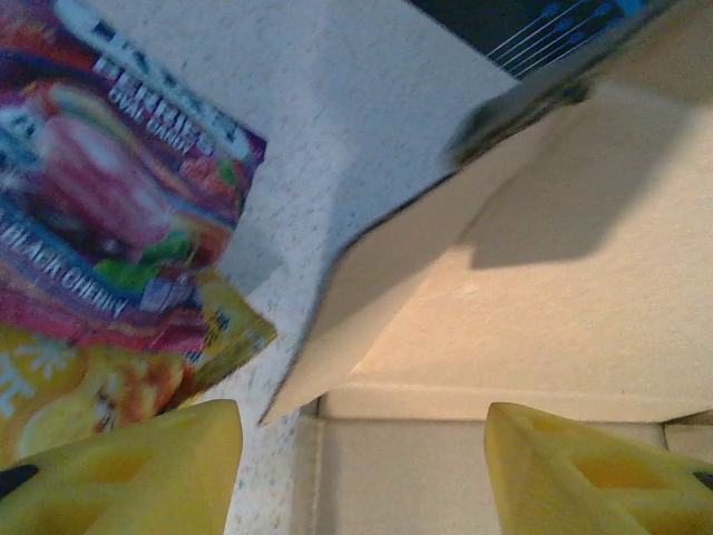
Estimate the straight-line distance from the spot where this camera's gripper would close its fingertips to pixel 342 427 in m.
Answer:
0.162

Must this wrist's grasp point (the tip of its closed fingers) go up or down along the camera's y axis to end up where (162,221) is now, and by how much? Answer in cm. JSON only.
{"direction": "up", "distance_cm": 5.2}

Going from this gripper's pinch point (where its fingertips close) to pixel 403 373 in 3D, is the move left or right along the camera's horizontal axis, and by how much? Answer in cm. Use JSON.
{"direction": "right", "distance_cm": 2.0}

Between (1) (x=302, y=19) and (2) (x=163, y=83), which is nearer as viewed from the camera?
(2) (x=163, y=83)

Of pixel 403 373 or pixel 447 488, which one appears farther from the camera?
pixel 447 488

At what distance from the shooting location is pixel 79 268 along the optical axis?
0.133 meters

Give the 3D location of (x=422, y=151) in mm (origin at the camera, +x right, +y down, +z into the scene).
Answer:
(60, -105, 394)

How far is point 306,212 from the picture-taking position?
0.924 ft

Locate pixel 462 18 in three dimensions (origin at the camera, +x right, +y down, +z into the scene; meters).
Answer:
(0.119, -0.278, 0.481)

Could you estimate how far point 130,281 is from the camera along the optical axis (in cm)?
14.6

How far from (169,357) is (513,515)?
146 millimetres

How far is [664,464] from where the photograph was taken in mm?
65

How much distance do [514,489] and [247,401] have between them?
17.0 centimetres

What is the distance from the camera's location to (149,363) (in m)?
0.173

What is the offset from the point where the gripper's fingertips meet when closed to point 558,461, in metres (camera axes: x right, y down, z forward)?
(0.029, -0.005, -0.028)

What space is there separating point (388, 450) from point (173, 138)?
0.197 meters

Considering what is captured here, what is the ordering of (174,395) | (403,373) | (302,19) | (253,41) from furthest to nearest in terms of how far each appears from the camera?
(302,19) > (253,41) > (403,373) > (174,395)

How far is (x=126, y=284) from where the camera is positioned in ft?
0.476

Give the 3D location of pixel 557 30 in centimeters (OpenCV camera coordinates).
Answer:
(24.4, -28.7, 52.1)

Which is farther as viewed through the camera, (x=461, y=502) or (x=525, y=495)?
(x=461, y=502)

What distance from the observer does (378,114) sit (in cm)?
36.1

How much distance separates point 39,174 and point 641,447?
166mm

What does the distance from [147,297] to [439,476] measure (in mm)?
196

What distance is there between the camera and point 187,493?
0.223 feet

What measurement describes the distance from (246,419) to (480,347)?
12.2 cm

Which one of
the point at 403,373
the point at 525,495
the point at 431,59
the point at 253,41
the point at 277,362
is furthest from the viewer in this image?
the point at 431,59

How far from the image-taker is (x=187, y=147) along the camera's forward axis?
0.605 ft
